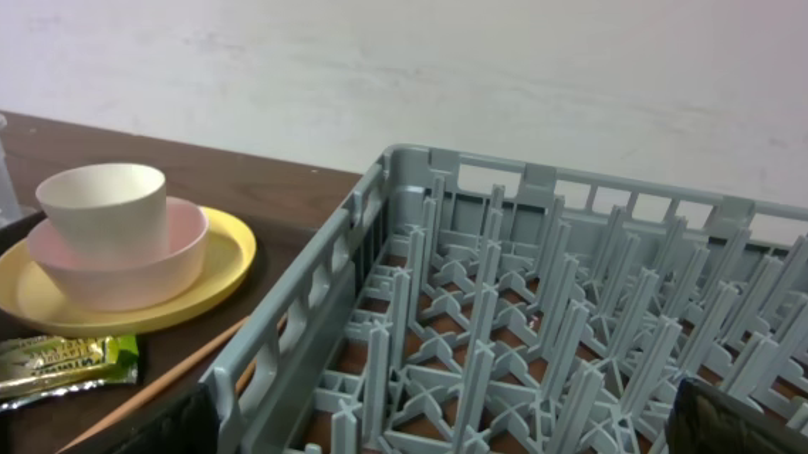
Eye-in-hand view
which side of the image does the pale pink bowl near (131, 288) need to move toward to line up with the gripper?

Right.

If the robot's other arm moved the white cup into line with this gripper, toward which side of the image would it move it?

Right.

